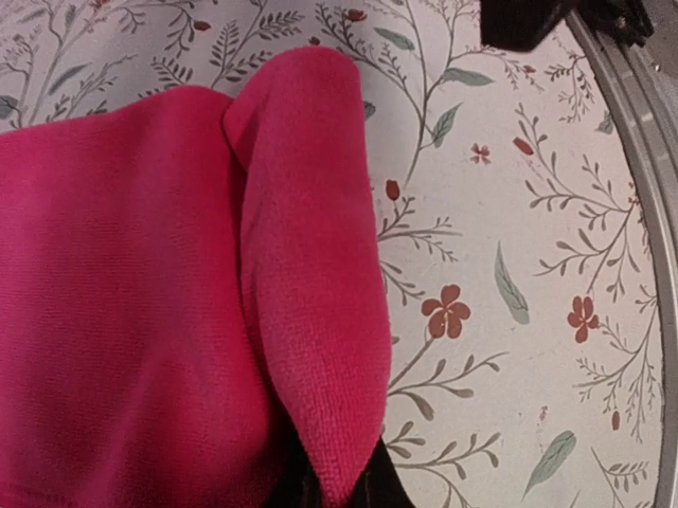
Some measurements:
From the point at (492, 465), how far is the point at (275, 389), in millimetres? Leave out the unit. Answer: 83
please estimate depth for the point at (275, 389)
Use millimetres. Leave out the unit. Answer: 79
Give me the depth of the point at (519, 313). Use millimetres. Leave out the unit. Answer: 120
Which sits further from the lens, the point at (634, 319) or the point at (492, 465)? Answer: point at (634, 319)
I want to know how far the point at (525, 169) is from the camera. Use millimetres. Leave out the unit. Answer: 141
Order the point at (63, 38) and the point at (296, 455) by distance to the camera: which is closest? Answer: point at (296, 455)
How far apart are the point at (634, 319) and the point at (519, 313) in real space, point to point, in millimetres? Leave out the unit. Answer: 68
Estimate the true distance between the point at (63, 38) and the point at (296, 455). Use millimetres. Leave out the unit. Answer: 244
